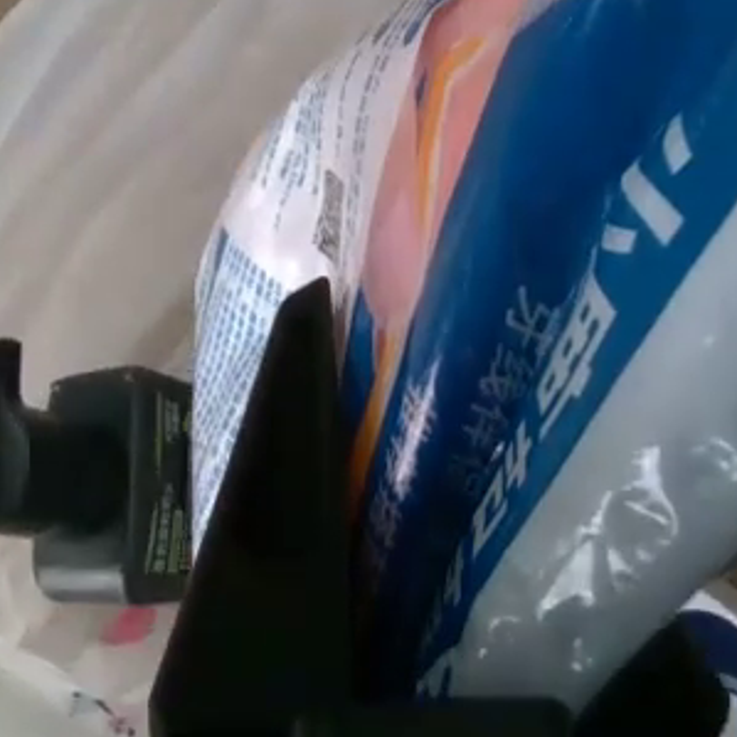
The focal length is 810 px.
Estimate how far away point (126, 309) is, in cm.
31.3
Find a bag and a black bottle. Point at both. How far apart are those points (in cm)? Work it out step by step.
Bag: pixel (23, 223), depth ≈ 25.1 cm
Black bottle: pixel (67, 474), depth ≈ 19.0 cm
Offset in the image plane ≈ 7.7 cm
Depth offset = 25.1 − 19.0 = 6.1 cm
Total distance = √(offset in the image plane² + depth offset²) = √(7.7² + 6.1²) = 9.8 cm
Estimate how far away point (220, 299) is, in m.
0.14
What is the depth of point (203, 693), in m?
0.06
